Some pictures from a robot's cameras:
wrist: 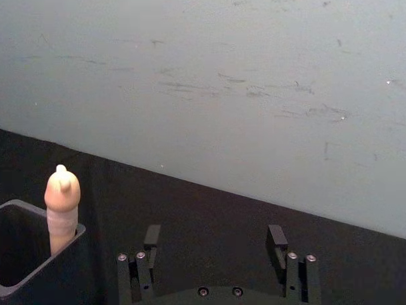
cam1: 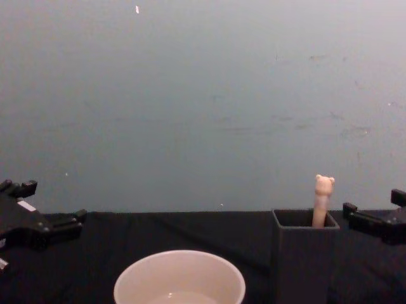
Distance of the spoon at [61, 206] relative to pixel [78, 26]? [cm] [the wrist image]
Roughly 39.3 centimeters
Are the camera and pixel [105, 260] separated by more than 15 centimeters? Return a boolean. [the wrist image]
True
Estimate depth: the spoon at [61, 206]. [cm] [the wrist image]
Roughly 13.8 centimeters
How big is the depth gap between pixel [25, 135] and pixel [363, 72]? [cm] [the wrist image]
Roughly 23.3 centimeters
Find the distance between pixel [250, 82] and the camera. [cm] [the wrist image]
Roughly 36.7 centimeters
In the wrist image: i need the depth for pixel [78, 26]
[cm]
Roughly 42.4 centimeters
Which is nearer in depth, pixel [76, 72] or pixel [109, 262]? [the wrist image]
Pixel [109, 262]
